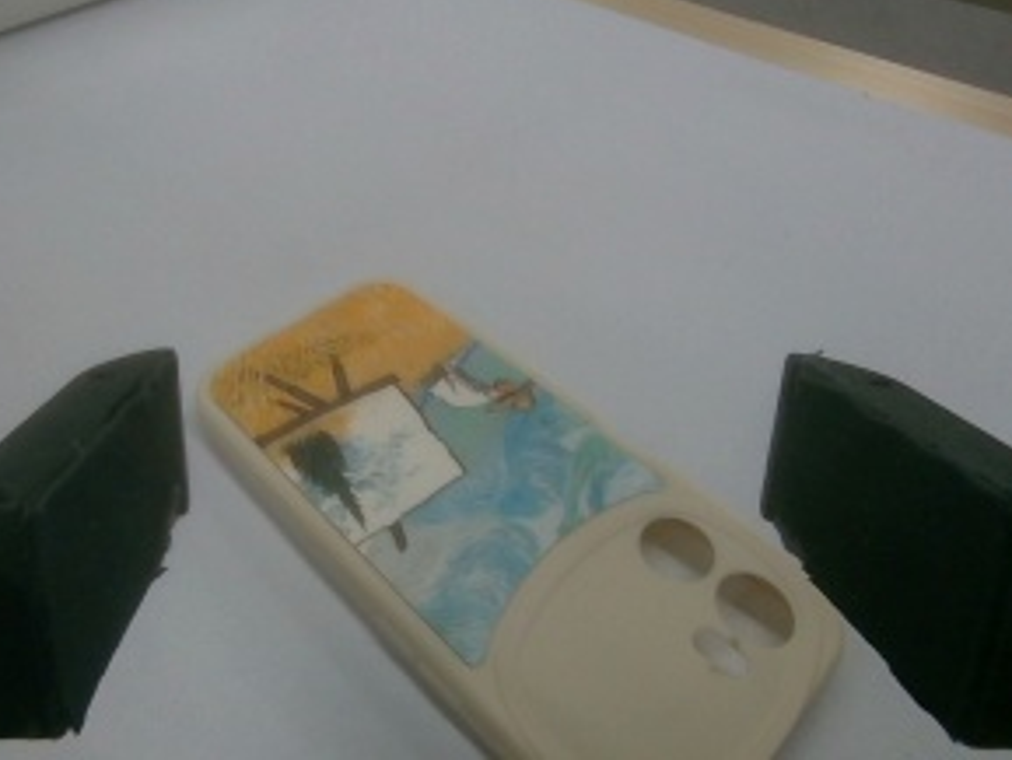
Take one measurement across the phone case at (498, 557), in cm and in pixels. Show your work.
Actual size: about 8.4 cm
Edge pixels: (414, 678), (596, 420)
Size in the image = sqrt((596 - 414)^2 + (678 - 420)^2) = 316 px
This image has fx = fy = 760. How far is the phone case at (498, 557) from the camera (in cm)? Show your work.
Depth = focal length * actual size / size in the image = 760 * 8.4 / 316 = 20.2 cm
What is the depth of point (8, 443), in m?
0.07
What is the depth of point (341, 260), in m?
0.28
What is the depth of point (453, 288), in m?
0.27
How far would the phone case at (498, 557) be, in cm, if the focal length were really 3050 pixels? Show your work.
Depth = focal length * actual size / size in the image = 3050 * 8.4 / 316 = 81.1 cm
